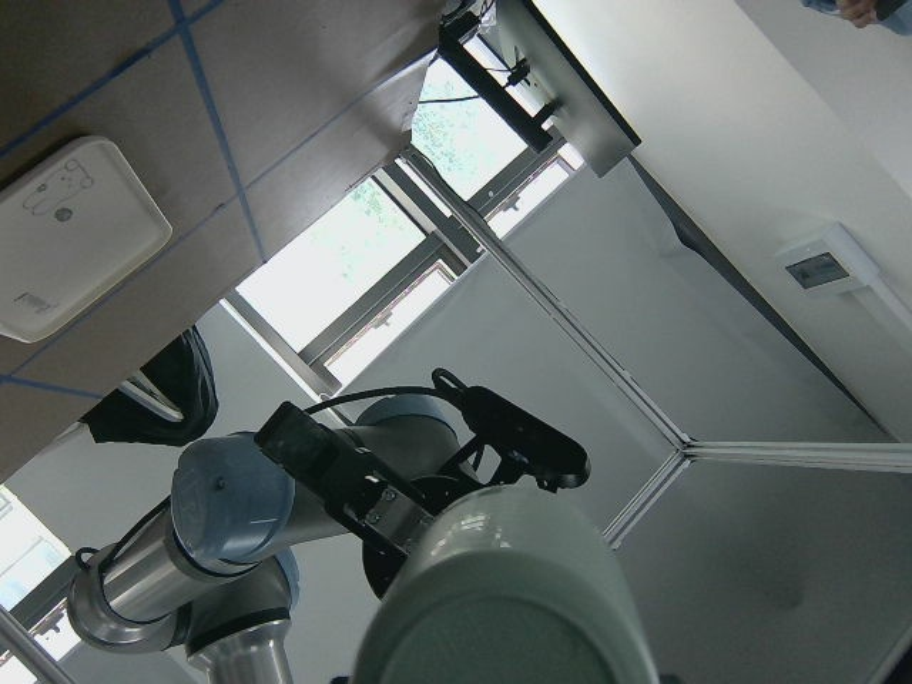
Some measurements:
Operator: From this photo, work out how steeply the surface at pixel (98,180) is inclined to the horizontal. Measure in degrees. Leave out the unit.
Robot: 1
